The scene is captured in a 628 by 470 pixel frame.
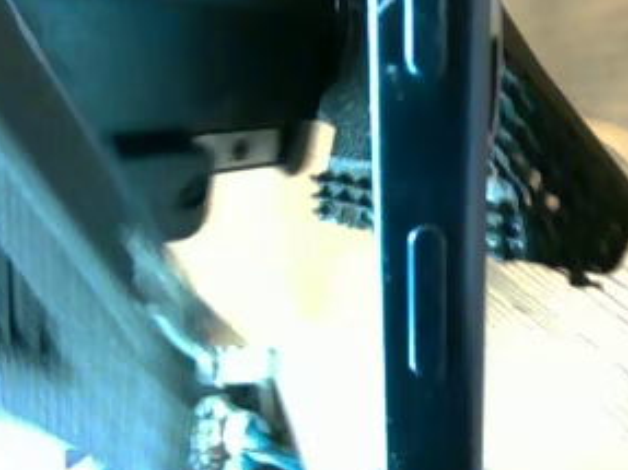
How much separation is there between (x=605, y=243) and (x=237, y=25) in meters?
0.08

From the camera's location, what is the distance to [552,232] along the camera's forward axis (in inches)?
4.28

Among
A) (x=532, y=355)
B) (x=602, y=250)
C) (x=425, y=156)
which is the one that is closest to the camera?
(x=425, y=156)

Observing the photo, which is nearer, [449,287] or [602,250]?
[449,287]

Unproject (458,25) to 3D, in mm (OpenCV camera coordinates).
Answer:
(10, -15, 51)

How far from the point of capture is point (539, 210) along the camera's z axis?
110mm

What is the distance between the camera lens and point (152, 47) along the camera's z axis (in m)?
0.14

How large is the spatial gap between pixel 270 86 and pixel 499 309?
7.09 inches

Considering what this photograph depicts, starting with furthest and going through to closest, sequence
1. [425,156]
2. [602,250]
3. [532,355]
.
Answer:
[532,355] → [602,250] → [425,156]

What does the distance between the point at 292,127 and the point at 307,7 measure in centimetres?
2.7

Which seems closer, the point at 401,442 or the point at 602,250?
the point at 401,442

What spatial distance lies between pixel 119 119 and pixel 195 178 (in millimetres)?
20

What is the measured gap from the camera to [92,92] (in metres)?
0.14

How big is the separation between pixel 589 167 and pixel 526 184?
1.0 cm

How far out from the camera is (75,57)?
0.432ft

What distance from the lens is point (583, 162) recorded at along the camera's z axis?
4.14 inches

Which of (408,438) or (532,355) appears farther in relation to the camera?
(532,355)

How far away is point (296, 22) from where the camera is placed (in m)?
0.15

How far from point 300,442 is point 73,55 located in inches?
25.74

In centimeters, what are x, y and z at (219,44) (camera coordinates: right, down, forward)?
(-1.7, -3.6, 14.2)

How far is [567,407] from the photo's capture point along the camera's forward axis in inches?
9.45

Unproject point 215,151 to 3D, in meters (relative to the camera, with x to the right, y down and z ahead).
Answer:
(-0.019, -0.017, 0.155)

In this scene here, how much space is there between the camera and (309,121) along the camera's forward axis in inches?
6.35
